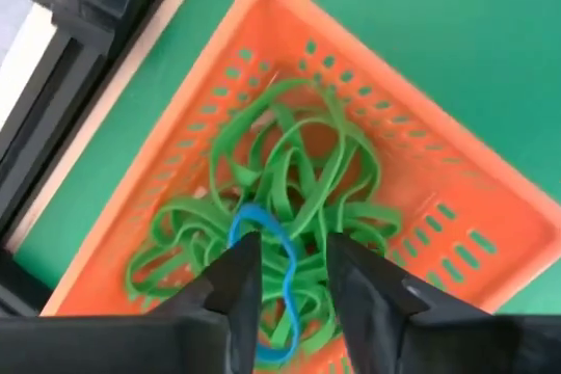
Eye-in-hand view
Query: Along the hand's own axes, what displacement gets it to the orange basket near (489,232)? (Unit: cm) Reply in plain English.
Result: The orange basket is 6.5 cm right, 0.5 cm up and 0.3 cm forward.
